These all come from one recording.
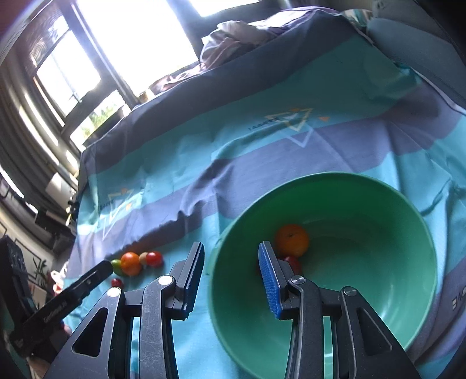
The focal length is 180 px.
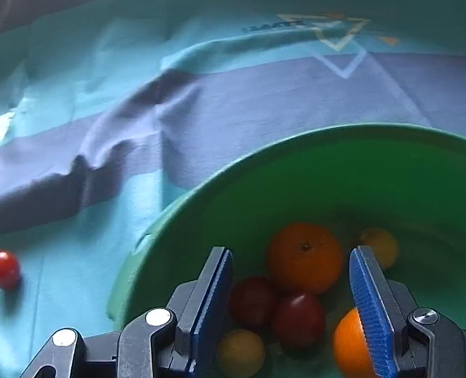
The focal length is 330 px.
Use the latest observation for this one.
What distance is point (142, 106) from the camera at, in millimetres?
306 mm.
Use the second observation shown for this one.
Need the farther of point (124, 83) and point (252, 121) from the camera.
Point (124, 83).
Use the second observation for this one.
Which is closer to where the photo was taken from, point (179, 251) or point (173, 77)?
Point (179, 251).
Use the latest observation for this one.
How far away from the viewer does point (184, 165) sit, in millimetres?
261 mm.
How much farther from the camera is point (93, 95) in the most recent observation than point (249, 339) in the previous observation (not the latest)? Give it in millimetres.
243 mm.
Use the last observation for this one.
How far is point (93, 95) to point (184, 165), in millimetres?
199 mm.
